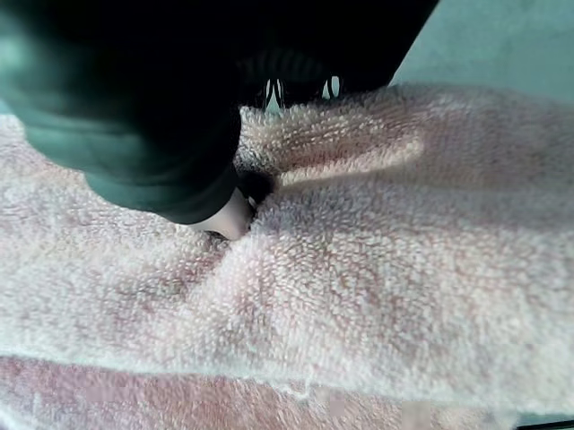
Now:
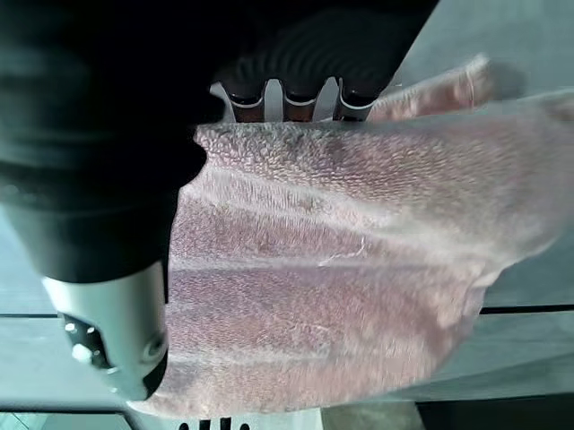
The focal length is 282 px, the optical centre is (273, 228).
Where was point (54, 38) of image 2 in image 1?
on the gripper
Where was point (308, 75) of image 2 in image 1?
on the gripper
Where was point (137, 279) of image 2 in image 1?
on the gripper
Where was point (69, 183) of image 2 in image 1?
on the gripper
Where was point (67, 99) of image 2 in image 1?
on the gripper
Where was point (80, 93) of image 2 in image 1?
on the gripper
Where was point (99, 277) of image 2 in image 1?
on the gripper
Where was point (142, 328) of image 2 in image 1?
on the gripper
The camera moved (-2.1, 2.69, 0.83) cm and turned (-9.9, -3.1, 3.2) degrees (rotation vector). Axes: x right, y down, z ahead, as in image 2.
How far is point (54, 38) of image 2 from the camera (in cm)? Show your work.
Match in image 1: it moves with the camera, so can't triangulate
Depth by eye ≈ 3.9 cm
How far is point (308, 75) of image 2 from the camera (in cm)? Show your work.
Match in image 1: it moves with the camera, so can't triangulate
Depth by eye ≈ 8.8 cm
